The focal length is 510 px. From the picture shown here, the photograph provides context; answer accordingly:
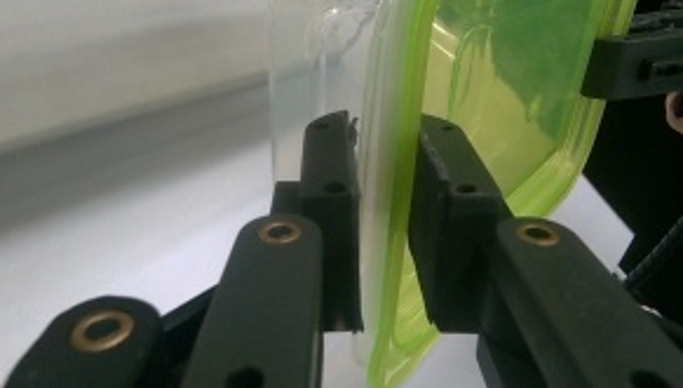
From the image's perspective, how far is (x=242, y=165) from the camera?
1.080 feet

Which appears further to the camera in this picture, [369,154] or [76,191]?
[76,191]

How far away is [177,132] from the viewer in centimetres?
31.5

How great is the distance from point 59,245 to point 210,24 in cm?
18.3

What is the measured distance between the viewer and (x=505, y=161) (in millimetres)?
208

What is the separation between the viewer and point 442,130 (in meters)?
0.104

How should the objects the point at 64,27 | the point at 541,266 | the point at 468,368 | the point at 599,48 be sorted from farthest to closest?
the point at 468,368
the point at 64,27
the point at 599,48
the point at 541,266

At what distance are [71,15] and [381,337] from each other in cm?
28.4

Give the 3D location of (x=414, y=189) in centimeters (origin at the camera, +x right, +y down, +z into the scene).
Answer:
(1.4, -0.1, 10.1)

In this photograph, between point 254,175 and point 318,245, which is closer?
point 318,245

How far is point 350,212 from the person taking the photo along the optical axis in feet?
0.274

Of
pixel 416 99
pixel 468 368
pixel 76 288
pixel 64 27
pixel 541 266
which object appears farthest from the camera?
pixel 468 368

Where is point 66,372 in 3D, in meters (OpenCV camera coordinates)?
(-0.029, 0.019, 0.054)

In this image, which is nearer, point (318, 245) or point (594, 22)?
point (318, 245)

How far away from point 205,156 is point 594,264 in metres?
0.277

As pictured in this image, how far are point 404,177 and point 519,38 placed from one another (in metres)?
0.107

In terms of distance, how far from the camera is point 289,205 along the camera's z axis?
89mm

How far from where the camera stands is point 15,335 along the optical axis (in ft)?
0.731

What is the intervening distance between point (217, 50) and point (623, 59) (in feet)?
0.827

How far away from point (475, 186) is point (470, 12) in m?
0.101

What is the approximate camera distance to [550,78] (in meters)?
0.196

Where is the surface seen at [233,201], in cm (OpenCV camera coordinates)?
(-6.6, 0.4, 31.4)

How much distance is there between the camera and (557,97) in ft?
0.665
